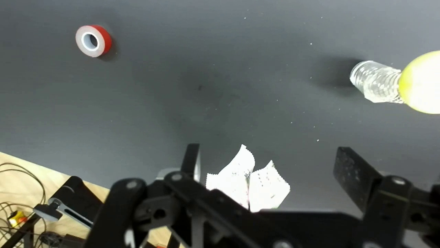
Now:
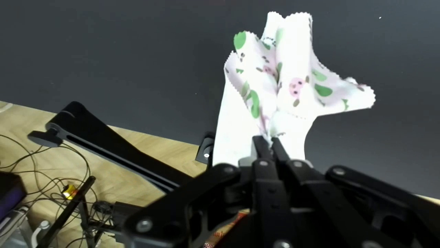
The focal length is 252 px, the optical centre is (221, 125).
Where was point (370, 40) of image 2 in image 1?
[312, 152]
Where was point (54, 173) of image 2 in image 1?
[3, 196]
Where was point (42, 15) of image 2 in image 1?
[55, 90]
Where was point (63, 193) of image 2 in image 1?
[9, 219]
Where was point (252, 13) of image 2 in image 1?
[228, 120]
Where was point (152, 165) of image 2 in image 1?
hidden
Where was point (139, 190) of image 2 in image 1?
hidden
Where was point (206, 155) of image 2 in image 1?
hidden
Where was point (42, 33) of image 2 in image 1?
[51, 103]
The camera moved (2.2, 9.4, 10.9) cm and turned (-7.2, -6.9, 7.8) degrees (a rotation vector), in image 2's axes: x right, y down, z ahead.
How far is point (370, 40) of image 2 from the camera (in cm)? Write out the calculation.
Match in image 1: (312, 152)
Lens distortion: small
Without the rotation = (312, 152) rotated by (7.2, 6.9, -7.8) degrees = (349, 106)
Parallax in y = 106 - 40 = 66 px
Pixels from centre = 106 - 125 = -19 px
Depth = (focal length * move down - pixels from centre * move ahead) / parallax = (252 * 9.4 - (-19) * 10.9) / 66 = (2368.8 - (-207.1)) / 66 = 2575.9 / 66 = 39.0 cm
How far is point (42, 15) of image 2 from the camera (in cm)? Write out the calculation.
Match in image 1: (55, 90)
Lens distortion: small
Without the rotation = (55, 90) rotated by (7.2, 6.9, -7.8) degrees = (88, 81)
Parallax in y = 81 - 15 = 66 px
Pixels from centre = 81 - 125 = -44 px
Depth = (focal length * move down - pixels from centre * move ahead) / parallax = (252 * 9.4 - (-44) * 10.9) / 66 = (2368.8 - (-479.6)) / 66 = 2848.4 / 66 = 43.2 cm
